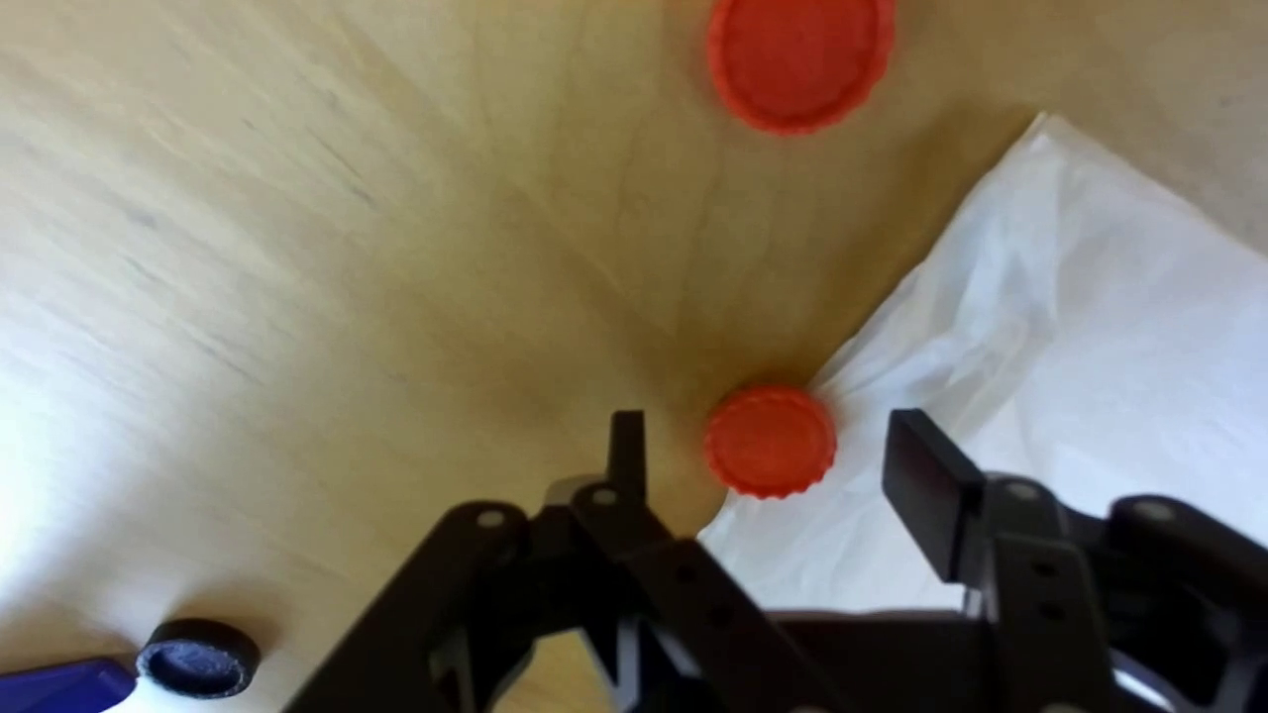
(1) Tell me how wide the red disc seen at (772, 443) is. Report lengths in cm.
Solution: Roughly 3.3 centimetres.
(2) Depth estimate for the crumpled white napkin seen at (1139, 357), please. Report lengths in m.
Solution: It's about 0.174 metres away.
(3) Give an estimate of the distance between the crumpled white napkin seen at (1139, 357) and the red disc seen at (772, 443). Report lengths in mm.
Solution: Roughly 90 millimetres.
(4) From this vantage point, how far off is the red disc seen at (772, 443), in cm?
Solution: I'd estimate 17.9 centimetres.
